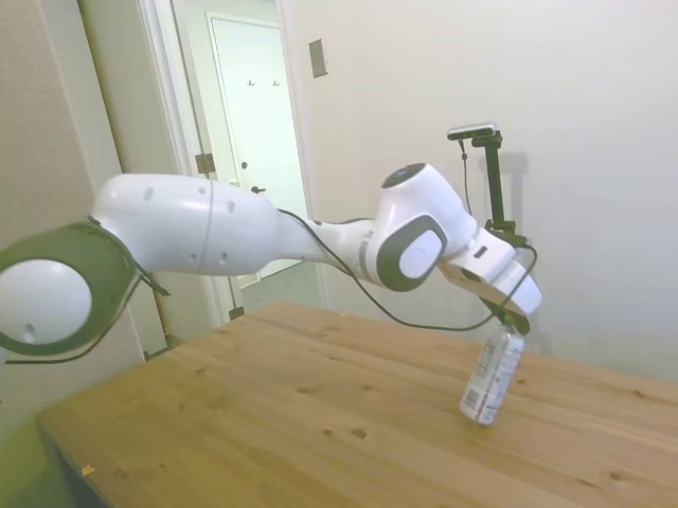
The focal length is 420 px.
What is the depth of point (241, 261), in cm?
45.7
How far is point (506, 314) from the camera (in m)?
0.662
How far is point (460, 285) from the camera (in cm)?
71.6
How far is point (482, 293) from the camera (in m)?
0.655
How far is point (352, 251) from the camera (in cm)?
61.5
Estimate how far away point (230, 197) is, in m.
0.449
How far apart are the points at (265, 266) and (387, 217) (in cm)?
18.0
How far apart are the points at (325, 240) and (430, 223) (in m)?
0.160
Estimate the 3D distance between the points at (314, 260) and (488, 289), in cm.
26.3
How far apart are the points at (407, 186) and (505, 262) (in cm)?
16.7
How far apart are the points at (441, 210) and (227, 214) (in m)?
0.286
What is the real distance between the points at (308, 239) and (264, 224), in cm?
15.0
